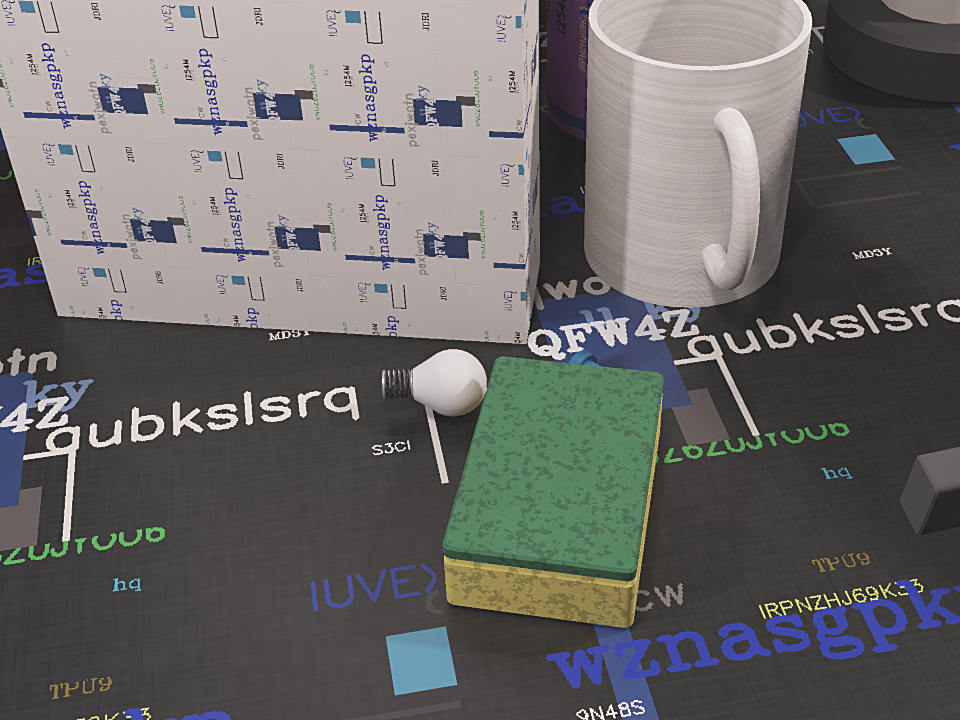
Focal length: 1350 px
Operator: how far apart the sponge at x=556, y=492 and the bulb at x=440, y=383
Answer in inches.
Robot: In the real scene, the sponge at x=556, y=492 and the bulb at x=440, y=383 are separated by 3.1 in, point to point.
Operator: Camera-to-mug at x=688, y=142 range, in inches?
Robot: Measured from the camera, the mug at x=688, y=142 is 20.6 in away.
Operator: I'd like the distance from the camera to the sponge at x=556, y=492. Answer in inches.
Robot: From the viewpoint of this photo, the sponge at x=556, y=492 is 17.9 in away.
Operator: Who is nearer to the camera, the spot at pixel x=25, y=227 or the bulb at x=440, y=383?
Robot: Between the bulb at x=440, y=383 and the spot at pixel x=25, y=227, the nearer to the camera turns out to be the bulb at x=440, y=383.
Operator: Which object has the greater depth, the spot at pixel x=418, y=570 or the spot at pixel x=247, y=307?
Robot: Of the spot at pixel x=418, y=570 and the spot at pixel x=247, y=307, the one sitting further away is the spot at pixel x=247, y=307.
